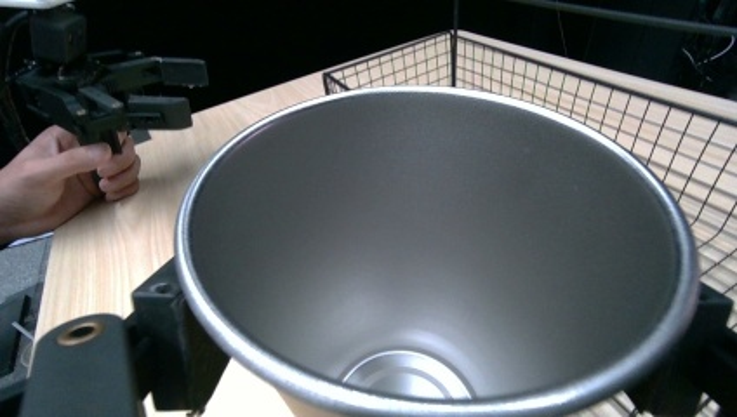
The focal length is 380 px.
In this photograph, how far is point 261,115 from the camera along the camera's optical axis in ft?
1.566

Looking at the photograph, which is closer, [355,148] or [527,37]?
[355,148]

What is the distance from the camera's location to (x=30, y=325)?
1094 millimetres

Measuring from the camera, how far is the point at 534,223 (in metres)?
0.089

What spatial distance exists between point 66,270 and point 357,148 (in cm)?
31.9

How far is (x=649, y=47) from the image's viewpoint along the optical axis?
1.282 meters

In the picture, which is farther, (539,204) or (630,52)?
(630,52)

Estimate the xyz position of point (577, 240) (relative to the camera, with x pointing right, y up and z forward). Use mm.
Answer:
(43, -7, 78)

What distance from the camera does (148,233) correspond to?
32.0cm

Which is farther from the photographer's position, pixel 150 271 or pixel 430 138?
pixel 150 271

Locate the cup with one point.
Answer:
(435, 261)

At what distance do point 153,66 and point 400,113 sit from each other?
0.354 meters

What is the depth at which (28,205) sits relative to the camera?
30.8 centimetres

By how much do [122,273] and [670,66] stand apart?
1.651 m

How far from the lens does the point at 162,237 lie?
0.315m

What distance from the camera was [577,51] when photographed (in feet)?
4.697

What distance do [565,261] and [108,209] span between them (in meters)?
0.401

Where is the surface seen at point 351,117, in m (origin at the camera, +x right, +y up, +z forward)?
(-0.004, 0.021, 0.089)
